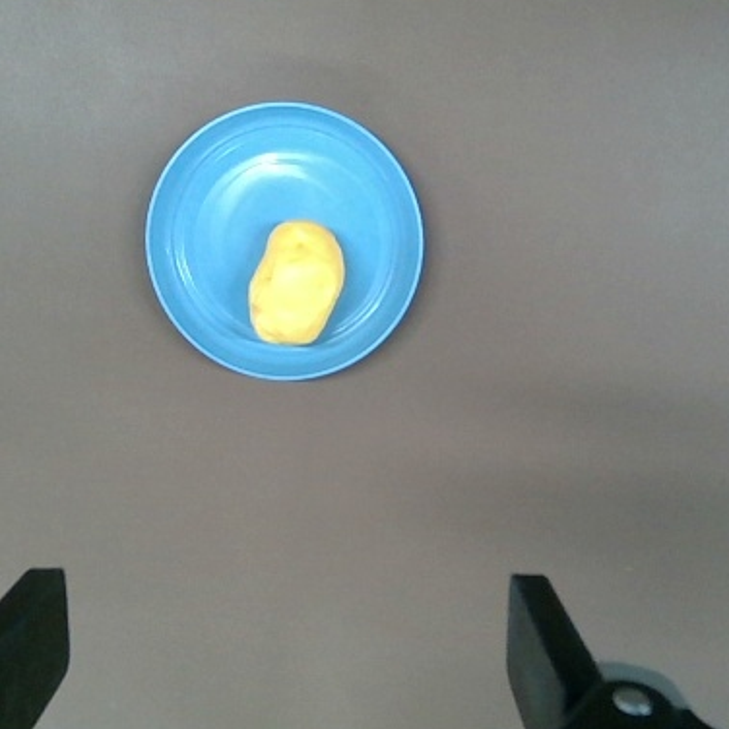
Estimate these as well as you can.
(1) How far does the TCP still need to travel forward to reach the level of the potato?
(A) 24.6cm (B) 35.5cm
Solution: (B)
(2) What vertical offset, in the gripper frame, lies between the potato and the gripper's approach axis?
(A) up: 4.0cm (B) down: 4.0cm
Solution: (A)
